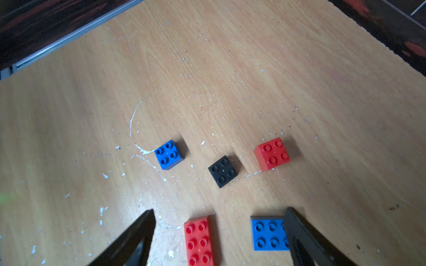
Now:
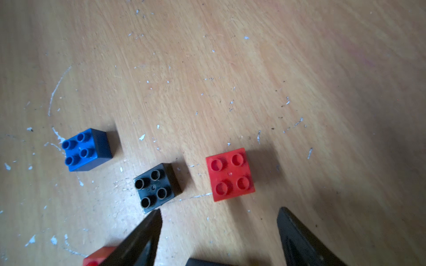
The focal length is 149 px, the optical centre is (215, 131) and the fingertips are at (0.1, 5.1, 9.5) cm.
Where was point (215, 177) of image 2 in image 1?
[266, 155]
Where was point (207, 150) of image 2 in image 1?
[249, 145]
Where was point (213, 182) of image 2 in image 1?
[266, 158]
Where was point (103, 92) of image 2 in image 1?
[169, 115]
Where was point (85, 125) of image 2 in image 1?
[160, 139]
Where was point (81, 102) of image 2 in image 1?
[154, 124]
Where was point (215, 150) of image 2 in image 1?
[255, 144]
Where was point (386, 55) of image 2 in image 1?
[351, 73]
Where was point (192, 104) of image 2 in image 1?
[233, 117]
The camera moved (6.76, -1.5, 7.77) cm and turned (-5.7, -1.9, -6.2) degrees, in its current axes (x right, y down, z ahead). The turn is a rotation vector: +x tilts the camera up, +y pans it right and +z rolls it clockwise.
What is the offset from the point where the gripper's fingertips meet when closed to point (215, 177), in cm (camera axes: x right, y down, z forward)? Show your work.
Same point in image 1: (266, 155)
Lens distortion: small
Without the rotation = (266, 155) rotated by (5.7, 1.9, 6.2) degrees = (269, 146)
Disparity in x = 269 - 215 = 54 px
Pixels from centre = 269 - 215 = 54 px
Depth = (focal length * move right - pixels from centre * move ahead) / disparity = (149 * 6.76 - 54 * 7.77) / 54 = (1007.24 - 419.58) / 54 = 587.66 / 54 = 10.9 cm
Right of the camera: about 0.0 cm
Down from the camera: about 3.1 cm
Offset = (right, down, depth) - fingertips = (0.0, 3.1, 10.9) - (0.1, 5.1, 9.5) = (-0.1, -2.0, 1.4) cm
Between the fingers? no
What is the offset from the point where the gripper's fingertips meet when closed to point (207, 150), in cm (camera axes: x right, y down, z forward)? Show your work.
Same point in image 1: (249, 145)
Lens distortion: small
Without the rotation = (249, 145) rotated by (5.7, 1.9, 6.2) degrees = (253, 134)
Disparity in x = 253 - 207 = 46 px
Pixels from centre = 253 - 215 = 38 px
Depth = (focal length * move right - pixels from centre * move ahead) / disparity = (149 * 6.76 - 38 * 7.77) / 46 = (1007.24 - 295.26) / 46 = 711.98 / 46 = 15.5 cm
Right of the camera: about -0.8 cm
Down from the camera: about 1.8 cm
Offset = (right, down, depth) - fingertips = (-0.8, 1.8, 15.5) - (0.1, 5.1, 9.5) = (-0.9, -3.3, 6.0) cm
Between the fingers? no
